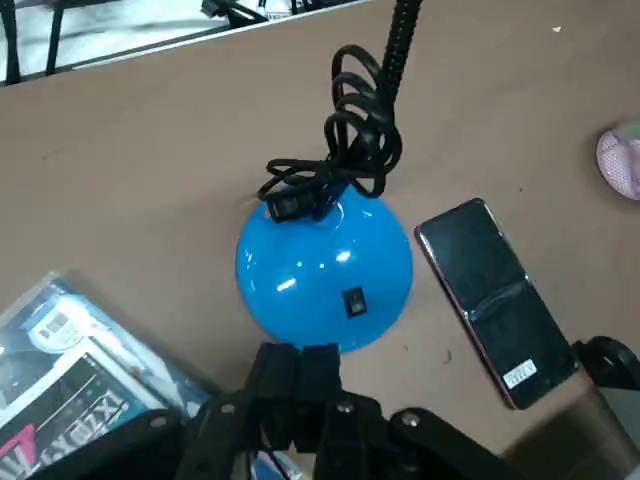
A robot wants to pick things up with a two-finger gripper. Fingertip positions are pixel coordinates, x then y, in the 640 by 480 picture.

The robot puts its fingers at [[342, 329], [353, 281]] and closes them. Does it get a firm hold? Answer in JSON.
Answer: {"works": false, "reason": "blocked"}

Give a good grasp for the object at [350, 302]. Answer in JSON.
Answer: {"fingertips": [[325, 314], [369, 295]]}

